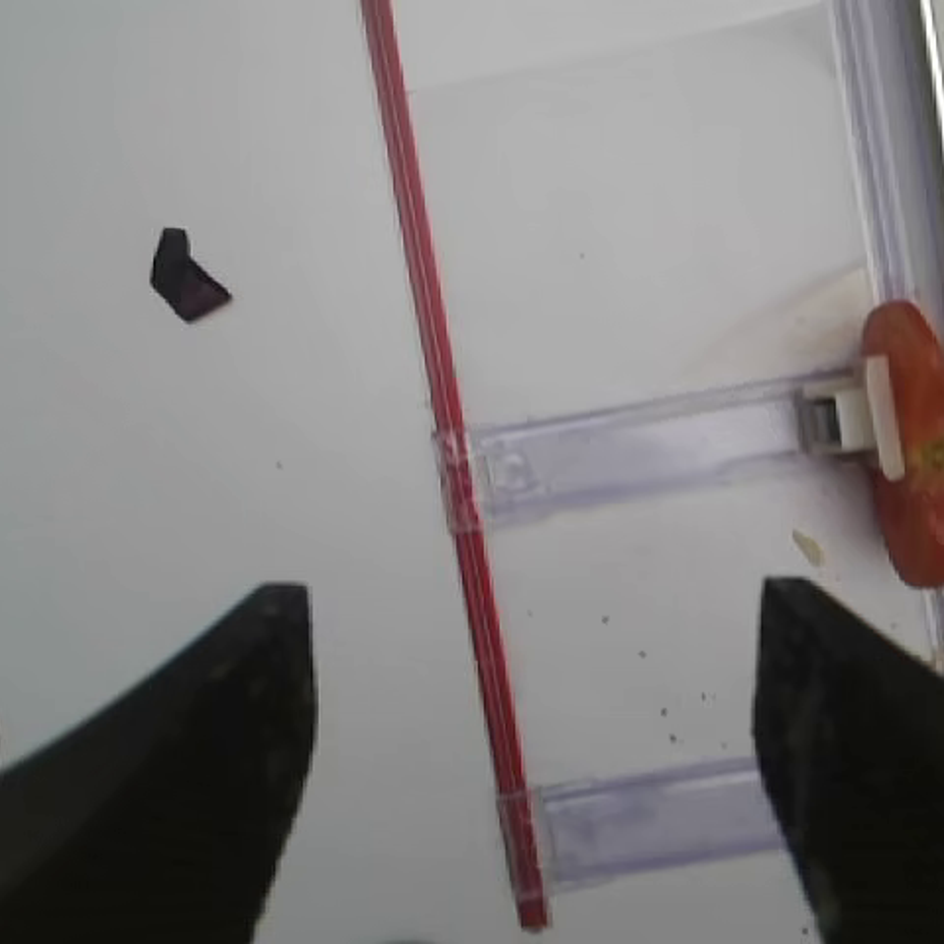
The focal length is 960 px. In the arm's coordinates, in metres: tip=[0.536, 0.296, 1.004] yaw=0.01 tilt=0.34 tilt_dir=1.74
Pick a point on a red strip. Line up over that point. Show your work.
Red strip: pixel (380, 30)
Spot straight below the gripper: (560, 476)
Error right in the image ≈ -0.065 m
Error up in the image ≈ 0.163 m
Image right, in the arm's axes = (cos(yaw), sin(yaw)) = (cos(0.01), sin(0.01)) = (1.000, 0.010)
Image up, in the arm's axes = (-sin(yaw), cos(yaw)) = (-0.010, 1.000)
Move = error right × image right + error up × image up = -0.065 × (1.000, 0.010) + 0.163 × (-0.010, 1.000) = (-0.067, 0.162) m
New position = tip + move = (0.536, 0.296) + (-0.067, 0.162) = (0.469, 0.458) m
Length of the move = √((-0.067)² + 0.162²) = 0.175 m
Lined up to begin with (within 0.02 m)? 0.175 ≥ 0.02, so no
